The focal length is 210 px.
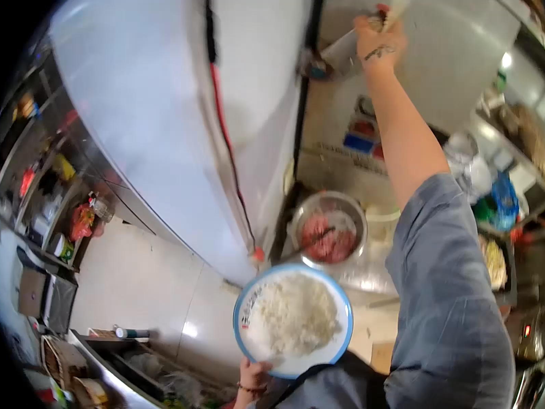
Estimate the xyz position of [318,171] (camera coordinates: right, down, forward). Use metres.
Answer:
(0.148, -0.109, 0.675)

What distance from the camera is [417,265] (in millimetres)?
166

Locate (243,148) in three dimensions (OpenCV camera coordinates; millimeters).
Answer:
(-38, -69, 255)

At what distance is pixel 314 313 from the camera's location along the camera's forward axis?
1.210 ft

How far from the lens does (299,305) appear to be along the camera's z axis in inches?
14.40

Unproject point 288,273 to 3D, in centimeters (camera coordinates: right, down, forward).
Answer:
(3.4, 15.0, 44.2)

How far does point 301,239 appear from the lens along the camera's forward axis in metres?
0.69

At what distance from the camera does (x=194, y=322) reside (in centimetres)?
139.1

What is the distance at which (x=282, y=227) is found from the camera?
2.841ft

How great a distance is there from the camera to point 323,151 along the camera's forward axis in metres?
0.58

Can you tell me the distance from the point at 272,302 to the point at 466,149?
0.84 m

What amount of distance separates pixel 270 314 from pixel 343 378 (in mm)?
205

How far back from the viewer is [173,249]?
1.63 m

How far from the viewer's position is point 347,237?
0.66 m
